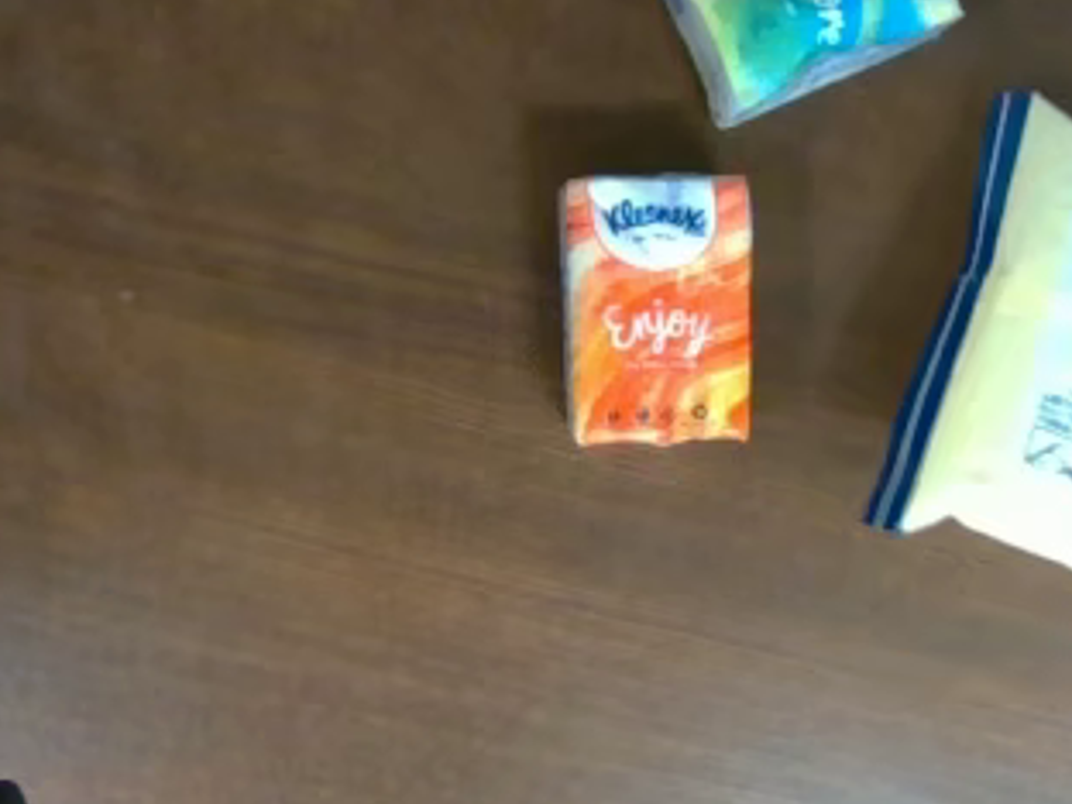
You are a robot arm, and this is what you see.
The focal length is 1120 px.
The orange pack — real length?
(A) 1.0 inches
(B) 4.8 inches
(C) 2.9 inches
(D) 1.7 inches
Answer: C
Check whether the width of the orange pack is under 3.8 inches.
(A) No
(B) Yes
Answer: B
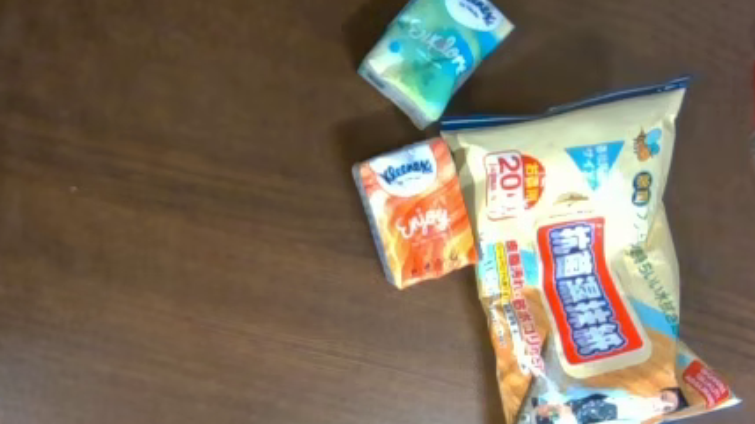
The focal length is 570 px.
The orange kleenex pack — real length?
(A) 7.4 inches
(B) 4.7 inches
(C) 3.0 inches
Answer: C
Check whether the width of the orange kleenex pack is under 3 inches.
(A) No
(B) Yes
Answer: B
